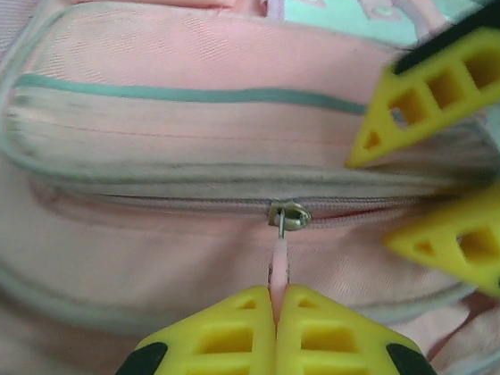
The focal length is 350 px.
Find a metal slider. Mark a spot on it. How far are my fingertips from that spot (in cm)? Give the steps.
Where the fingertips would meet: pixel (275, 306), depth ≈ 9.4 cm
Metal slider: pixel (289, 215), depth ≈ 11.0 cm
Ahead = object depth - fingertip depth = 11.0 - 9.4 = 1.6 cm
Right of the fingertips ≈ 0.4 cm
Down from the fingertips ≈ -2.3 cm
Straight-line distance = √(ahead² + right² + down²) = √(1.6² + 0.4² + (-2.3)²) = 2.8 cm
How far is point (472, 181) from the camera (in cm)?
13.2
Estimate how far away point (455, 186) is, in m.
0.130
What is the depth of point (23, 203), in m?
0.125
